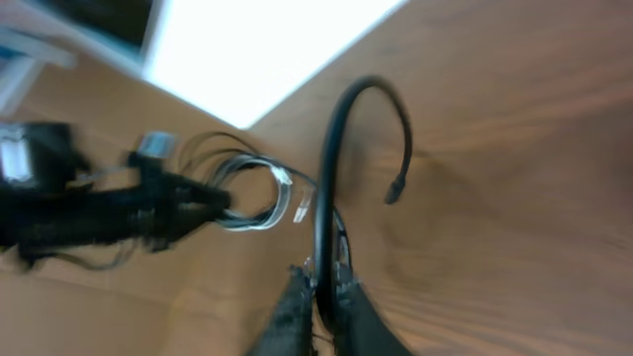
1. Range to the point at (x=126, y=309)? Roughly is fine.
867 millimeters.
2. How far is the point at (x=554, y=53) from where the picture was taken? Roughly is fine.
280 millimeters.
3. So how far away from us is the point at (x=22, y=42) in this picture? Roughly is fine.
868 millimeters.
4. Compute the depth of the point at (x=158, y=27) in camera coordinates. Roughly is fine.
797 millimeters.
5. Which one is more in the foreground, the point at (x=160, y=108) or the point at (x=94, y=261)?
The point at (x=94, y=261).
